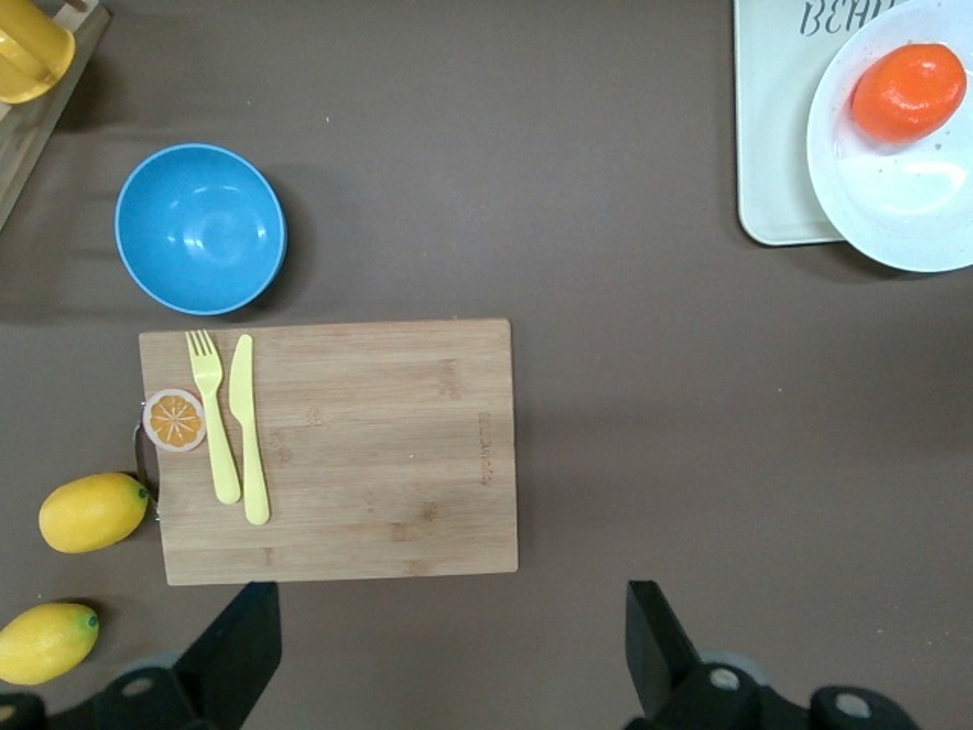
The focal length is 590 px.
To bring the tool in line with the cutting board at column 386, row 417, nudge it left.
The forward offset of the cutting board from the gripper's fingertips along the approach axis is 0.369m.
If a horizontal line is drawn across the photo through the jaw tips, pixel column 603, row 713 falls below it.
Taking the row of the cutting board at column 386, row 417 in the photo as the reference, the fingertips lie below it.
